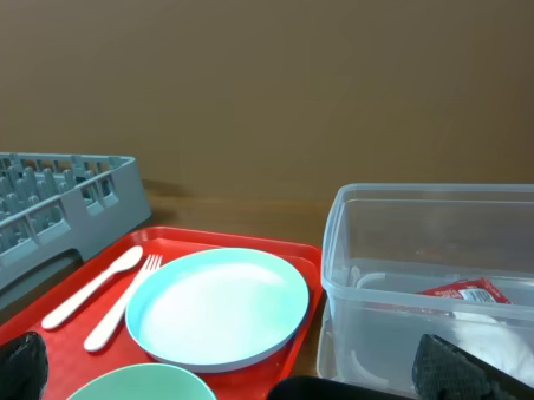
The pale blue plate at pixel (216, 310) is positioned to the gripper's left.
With the gripper as reference, the bowl at pixel (145, 394) sits to the left.
The arm's lateral step to align the jaws with the red tray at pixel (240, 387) is 0.7 cm to the right.
To line the gripper up with the red tray in its own frame, it must move 18.6 cm down.
Along the tool axis, the pale blue plate at pixel (216, 310) sits beyond the tool tip by 24.4 cm.
The axial distance from the jaws to the bowl at pixel (145, 394) is 12.5 cm.
